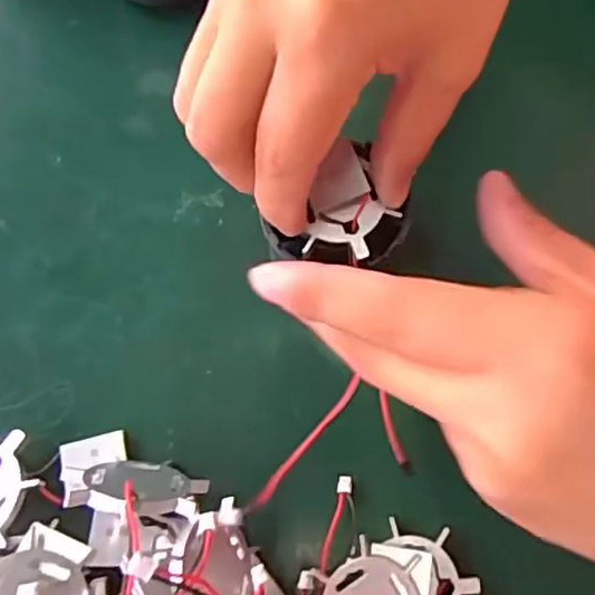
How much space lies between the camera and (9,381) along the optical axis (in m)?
0.243

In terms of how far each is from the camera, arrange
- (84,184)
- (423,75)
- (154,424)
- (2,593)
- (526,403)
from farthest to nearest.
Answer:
(84,184)
(154,424)
(2,593)
(423,75)
(526,403)

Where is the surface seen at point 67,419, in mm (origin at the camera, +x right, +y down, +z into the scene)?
(-79, 41, 239)

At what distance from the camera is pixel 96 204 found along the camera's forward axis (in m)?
0.263

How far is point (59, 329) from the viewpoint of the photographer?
0.248 metres

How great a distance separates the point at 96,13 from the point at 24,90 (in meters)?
0.047

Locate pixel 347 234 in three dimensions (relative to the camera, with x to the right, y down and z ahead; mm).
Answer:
(18, -22, 213)

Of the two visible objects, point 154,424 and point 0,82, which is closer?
point 154,424

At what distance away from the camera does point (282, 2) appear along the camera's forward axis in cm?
14.6

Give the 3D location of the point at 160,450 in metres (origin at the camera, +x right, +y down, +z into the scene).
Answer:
(-0.046, 0.052, 0.235)

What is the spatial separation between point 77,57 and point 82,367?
0.137 metres

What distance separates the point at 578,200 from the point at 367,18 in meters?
0.341

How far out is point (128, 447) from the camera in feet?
0.772

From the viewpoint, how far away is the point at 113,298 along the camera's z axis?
0.250 meters

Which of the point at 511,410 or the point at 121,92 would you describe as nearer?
the point at 511,410

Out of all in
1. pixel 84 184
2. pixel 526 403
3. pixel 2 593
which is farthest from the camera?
pixel 84 184

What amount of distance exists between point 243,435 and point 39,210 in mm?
120

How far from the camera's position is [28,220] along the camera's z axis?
0.858ft

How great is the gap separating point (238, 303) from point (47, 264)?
0.074m

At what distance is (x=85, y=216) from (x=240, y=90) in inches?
4.68

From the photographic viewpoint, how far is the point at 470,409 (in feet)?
0.471

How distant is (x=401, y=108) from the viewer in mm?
182

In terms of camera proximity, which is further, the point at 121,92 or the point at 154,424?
the point at 121,92
